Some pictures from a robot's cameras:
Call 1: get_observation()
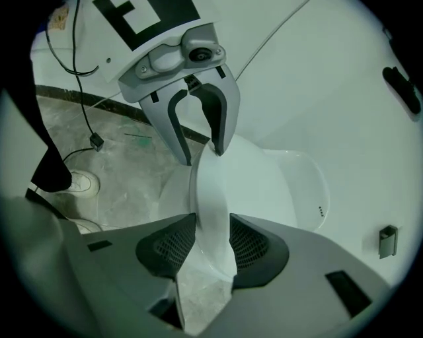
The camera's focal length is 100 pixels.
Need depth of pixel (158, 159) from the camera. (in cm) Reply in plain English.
The distance between the lens and pixel (158, 159) is 51.3 centimetres.
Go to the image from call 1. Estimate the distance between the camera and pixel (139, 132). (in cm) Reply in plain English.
Along the camera's viewing axis, pixel (139, 132) is 48.4 centimetres out.
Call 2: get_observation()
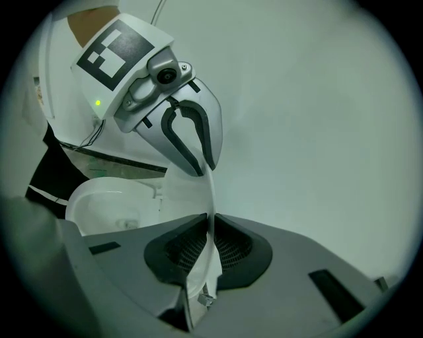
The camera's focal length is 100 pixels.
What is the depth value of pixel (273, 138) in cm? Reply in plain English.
The camera sees pixel (273, 138) at a depth of 45.0 centimetres.
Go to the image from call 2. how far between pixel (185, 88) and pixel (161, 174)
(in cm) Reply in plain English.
Pixel (185, 88) and pixel (161, 174) are 97.6 centimetres apart.
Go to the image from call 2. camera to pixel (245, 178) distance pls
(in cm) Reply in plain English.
The camera is separated from pixel (245, 178) by 54.6 centimetres.
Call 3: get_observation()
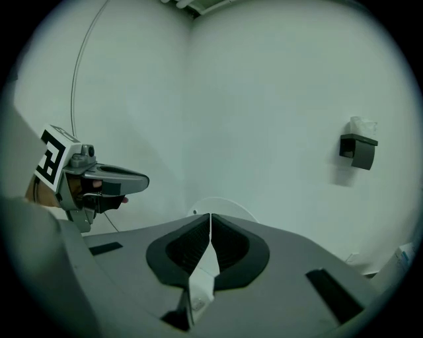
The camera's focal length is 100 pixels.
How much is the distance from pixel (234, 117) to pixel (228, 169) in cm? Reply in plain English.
The vector from pixel (234, 117) to pixel (228, 169) has a length of 32.0 centimetres.
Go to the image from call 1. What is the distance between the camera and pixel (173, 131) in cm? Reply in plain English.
By my estimate, pixel (173, 131) is 9.9 centimetres from the camera.
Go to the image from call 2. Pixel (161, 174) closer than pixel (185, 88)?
No
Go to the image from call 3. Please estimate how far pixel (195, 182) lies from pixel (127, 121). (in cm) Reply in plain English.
Measured in 3D, the distance from pixel (195, 182) to pixel (127, 121) is 63.7 centimetres.
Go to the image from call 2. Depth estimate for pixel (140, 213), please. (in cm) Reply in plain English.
Pixel (140, 213) sits 33.6 centimetres from the camera.
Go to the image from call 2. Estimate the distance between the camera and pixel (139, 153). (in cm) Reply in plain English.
From the lens, pixel (139, 153) is about 71.8 centimetres away.
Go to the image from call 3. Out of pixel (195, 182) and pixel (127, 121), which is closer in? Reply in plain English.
From the camera's viewpoint, the closer of pixel (195, 182) and pixel (127, 121) is pixel (127, 121).
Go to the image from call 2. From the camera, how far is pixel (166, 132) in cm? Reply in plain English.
The camera sees pixel (166, 132) at a depth of 10.1 centimetres.
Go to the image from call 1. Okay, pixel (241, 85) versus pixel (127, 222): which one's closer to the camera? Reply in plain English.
In the comparison between pixel (241, 85) and pixel (127, 222), the closer to the camera is pixel (127, 222).
